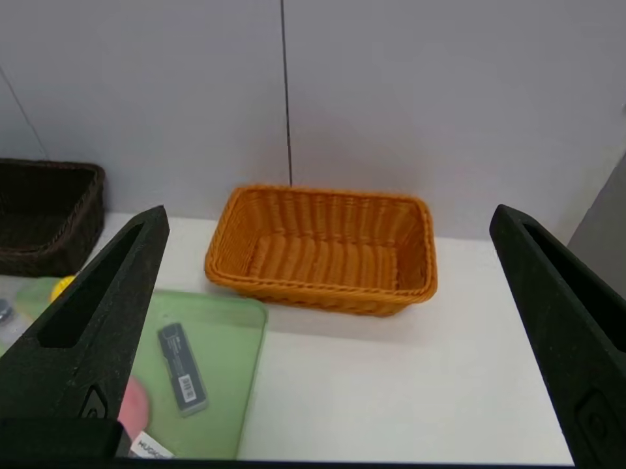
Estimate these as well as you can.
- i need the depth for the spot at x=321, y=68
Roughly is fine.
- 51 cm.
- Give the depth of the spot at x=147, y=441 relative to the camera. Roughly is fine.
- 45 cm.
- The spot at x=475, y=291 is how far from the camera? Roughly is fine.
- 62 cm.
